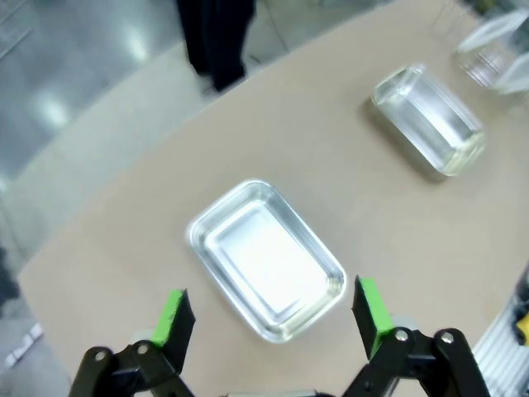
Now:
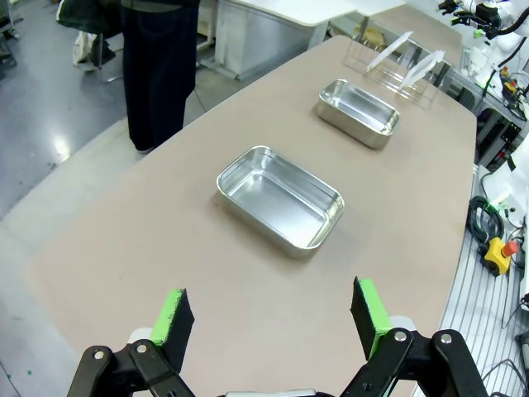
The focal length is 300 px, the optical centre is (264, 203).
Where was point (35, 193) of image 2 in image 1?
[87, 114]
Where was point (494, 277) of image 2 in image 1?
[518, 346]
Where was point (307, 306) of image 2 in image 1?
[266, 380]
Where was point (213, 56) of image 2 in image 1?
out of view
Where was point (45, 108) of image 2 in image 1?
[106, 25]
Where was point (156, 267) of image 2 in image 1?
[125, 302]
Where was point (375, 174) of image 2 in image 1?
[419, 222]
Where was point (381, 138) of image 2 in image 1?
[443, 174]
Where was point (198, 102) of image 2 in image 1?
[272, 25]
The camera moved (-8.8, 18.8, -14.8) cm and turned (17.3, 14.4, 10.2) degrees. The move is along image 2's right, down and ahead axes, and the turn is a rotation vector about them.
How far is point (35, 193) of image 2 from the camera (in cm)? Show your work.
Same point in image 1: (87, 114)
Lens distortion: too large to triangulate
Depth by eye ~ 141.8 cm
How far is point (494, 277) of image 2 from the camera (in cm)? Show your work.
Same point in image 1: (518, 346)
Lens distortion: too large to triangulate
Depth by eye ~ 65.5 cm
